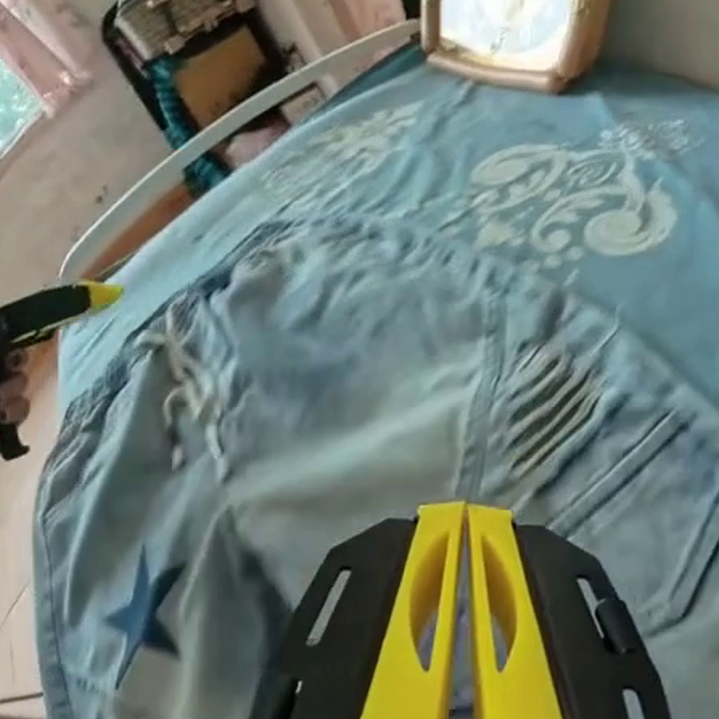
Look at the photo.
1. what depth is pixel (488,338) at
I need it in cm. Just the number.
34.9
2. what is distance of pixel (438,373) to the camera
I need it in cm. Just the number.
33.9
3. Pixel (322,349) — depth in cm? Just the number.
40.1
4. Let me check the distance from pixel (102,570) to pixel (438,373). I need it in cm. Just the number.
37.8
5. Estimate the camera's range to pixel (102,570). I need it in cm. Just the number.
39.7
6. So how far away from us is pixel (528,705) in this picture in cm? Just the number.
5.2
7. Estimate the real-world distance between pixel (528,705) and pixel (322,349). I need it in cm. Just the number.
35.9
